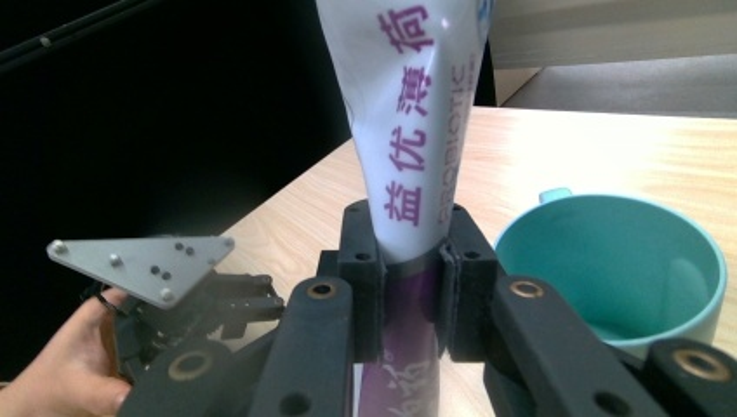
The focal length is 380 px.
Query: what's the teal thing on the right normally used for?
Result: it's normally used for holding drinks.
Query: Guess how far the teal cup at [621, 261] is from the lens. Reply in plain English.
Result: The depth is 7.9 inches.
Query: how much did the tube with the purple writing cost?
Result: i can't tell its price from the photo.
Query: How distant is the glossy white-and-purple plastic tube at [416, 164] from the teal cup at [621, 261]? Reply in plain English.
Result: My estimate is 7.2 inches.
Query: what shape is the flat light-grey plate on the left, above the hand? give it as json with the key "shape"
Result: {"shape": "triangle"}
